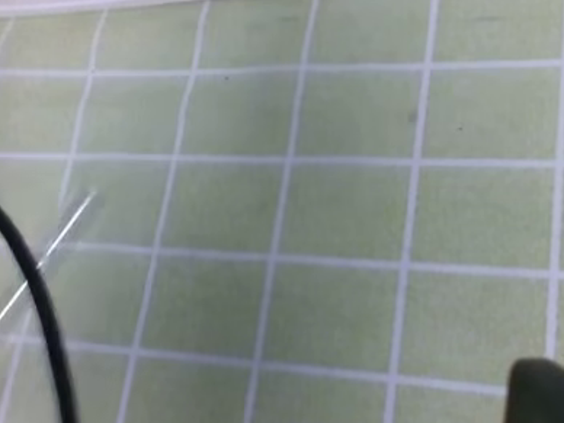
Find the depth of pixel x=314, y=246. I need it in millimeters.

314 millimeters

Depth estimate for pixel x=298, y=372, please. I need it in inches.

11.7 inches

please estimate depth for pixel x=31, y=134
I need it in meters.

0.368 meters

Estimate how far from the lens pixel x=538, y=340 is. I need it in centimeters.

28.2 centimeters

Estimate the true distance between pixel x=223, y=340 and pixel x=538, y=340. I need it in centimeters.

10.5 centimeters

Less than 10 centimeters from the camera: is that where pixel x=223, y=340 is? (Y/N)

N

